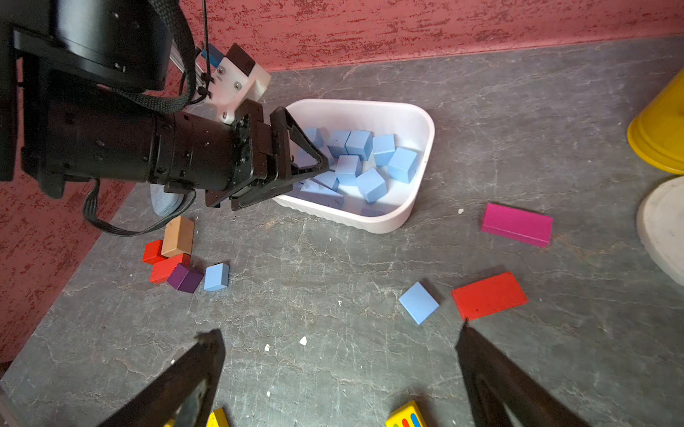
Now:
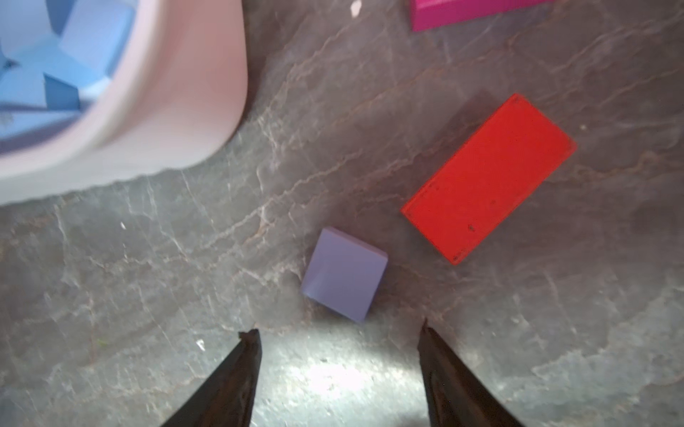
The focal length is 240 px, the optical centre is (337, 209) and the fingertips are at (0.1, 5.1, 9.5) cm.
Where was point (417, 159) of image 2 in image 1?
[465, 277]
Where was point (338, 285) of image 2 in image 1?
[415, 306]
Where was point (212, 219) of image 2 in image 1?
[369, 256]
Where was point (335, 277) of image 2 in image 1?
[415, 302]
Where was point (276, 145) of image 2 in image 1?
[408, 242]
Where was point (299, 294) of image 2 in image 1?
[393, 304]
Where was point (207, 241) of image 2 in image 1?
[362, 263]
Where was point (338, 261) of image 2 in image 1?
[420, 297]
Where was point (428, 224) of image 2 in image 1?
[460, 300]
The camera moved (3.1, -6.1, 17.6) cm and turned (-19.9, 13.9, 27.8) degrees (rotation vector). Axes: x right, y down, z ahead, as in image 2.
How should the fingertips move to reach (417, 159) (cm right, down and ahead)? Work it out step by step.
In image 1: (465, 277)
Lens distortion: small, but non-square pixels can throw off triangulation
Depth by eye ≈ 11.1 cm
Right of the camera ≈ 3.7 cm
Down from the camera ≈ -2.1 cm
From the fingertips = (right, down, depth) - fingertips = (3.7, -2.1, 11.1) - (0.1, 5.1, 9.5) = (3.6, -7.2, 1.6) cm
Is that point where the fingertips would close? no
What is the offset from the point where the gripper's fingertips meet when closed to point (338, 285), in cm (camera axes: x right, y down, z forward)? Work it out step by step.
In image 1: (415, 306)
Lens distortion: small, but non-square pixels can throw off triangulation
Depth by eye ≈ 10.3 cm
Right of the camera ≈ 0.0 cm
Down from the camera ≈ 3.1 cm
From the fingertips = (right, down, depth) - fingertips = (0.0, 3.1, 10.3) - (0.1, 5.1, 9.5) = (-0.1, -2.0, 0.8) cm
Is that point where the fingertips would close? no
